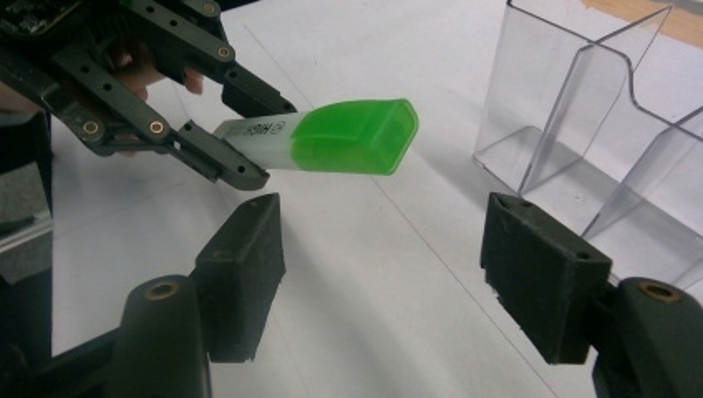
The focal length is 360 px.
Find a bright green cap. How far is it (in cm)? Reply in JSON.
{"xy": [352, 136], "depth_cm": 11.2}
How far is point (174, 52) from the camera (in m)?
0.162
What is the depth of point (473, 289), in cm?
18.3
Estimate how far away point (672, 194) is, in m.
0.143
